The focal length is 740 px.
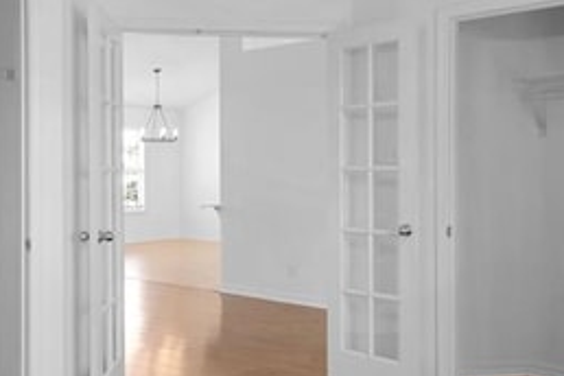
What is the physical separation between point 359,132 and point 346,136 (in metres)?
0.09

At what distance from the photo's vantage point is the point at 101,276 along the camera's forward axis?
147 inches

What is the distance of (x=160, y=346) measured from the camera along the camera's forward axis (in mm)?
5392

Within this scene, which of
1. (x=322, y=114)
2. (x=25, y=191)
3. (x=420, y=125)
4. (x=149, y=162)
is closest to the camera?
(x=25, y=191)

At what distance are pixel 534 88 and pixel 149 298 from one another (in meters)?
4.49

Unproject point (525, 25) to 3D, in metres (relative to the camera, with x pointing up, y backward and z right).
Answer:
(1.01, -4.48, 1.51)

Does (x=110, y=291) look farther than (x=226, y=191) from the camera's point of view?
No

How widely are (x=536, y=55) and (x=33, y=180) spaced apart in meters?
3.02

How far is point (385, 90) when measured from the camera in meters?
4.09

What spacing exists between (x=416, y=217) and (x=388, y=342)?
2.39ft

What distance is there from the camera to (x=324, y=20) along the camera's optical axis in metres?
4.33

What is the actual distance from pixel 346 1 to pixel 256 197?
352cm

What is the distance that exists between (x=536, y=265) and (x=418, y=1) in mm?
1801

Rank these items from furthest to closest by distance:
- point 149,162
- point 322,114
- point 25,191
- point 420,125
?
point 149,162 → point 322,114 → point 420,125 → point 25,191

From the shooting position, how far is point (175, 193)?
13398 mm

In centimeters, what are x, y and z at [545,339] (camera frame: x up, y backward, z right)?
(-94, -449, 164)

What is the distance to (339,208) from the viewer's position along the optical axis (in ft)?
14.0

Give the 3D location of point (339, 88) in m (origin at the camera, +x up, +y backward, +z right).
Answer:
(0.57, -4.25, 0.34)

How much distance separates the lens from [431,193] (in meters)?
3.97

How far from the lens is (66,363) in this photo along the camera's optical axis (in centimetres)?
350

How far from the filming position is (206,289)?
7.98m

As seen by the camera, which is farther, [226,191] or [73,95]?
[226,191]

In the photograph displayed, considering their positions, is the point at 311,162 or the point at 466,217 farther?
the point at 311,162
